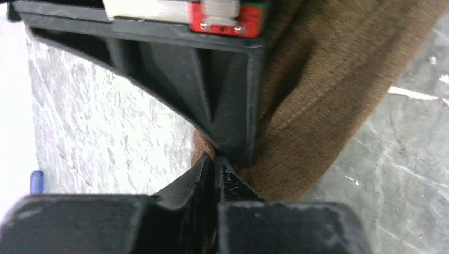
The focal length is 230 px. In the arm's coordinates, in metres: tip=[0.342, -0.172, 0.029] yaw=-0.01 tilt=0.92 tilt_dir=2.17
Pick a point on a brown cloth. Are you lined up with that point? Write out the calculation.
Brown cloth: at (345, 42)
Going straight down, the gripper lands at: (230, 149)
Gap right in the picture ≈ 0.070 m
Gap up in the picture ≈ 0.063 m
Picture right, in the arm's axes = (cos(yaw), sin(yaw)) = (cos(-0.01), sin(-0.01)) = (1.000, -0.010)
Picture up, in the arm's axes = (-sin(yaw), cos(yaw)) = (0.010, 1.000)
Move = gap right × picture right + gap up × picture up = 0.070 × (1.000, -0.010) + 0.063 × (0.010, 1.000) = (0.071, 0.062) m
Goal = tip + move = (0.342, -0.172) + (0.071, 0.062) = (0.413, -0.110) m
Distance to move = √(0.071² + 0.062²) = 0.094 m
Lined up (within 0.02 m)? 0.094 ≥ 0.02, so no
